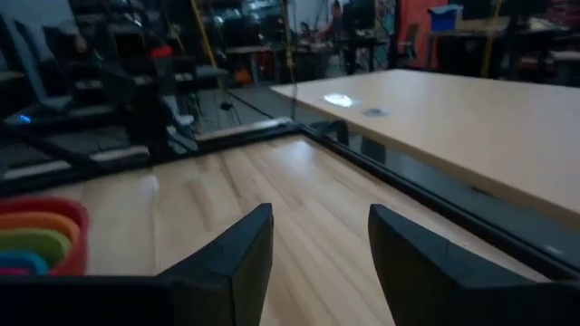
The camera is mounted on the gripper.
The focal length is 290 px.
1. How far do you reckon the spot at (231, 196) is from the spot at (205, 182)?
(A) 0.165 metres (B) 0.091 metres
(B) 0.091 metres
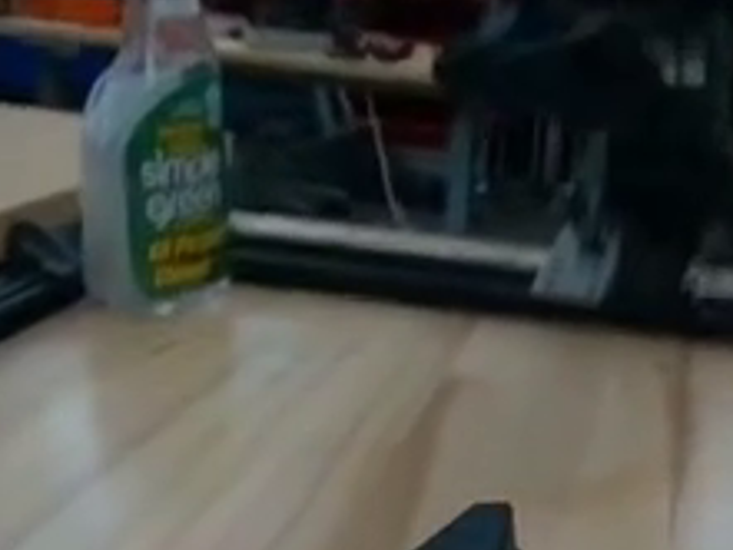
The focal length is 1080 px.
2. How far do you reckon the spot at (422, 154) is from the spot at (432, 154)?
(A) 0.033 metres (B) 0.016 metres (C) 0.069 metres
(A) 0.033 metres
